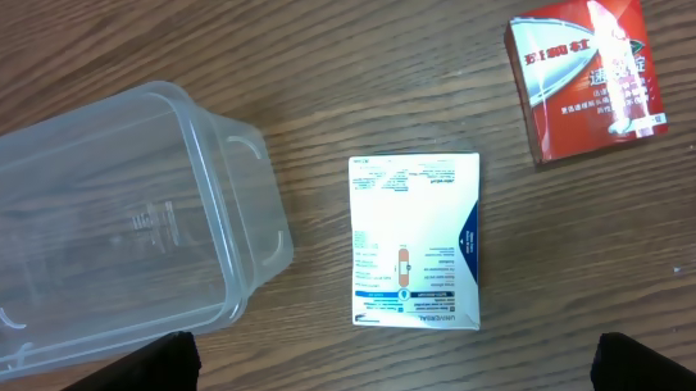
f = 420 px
Question: Is the red box at pixel column 586, row 69 lost if only the right half of the frame is kept?
A: no
B: yes
Answer: A

Question: If the red box at pixel column 586, row 69 were pushed to the left in the image, would it end up nearer the photo's centre?
A: yes
B: no
Answer: A

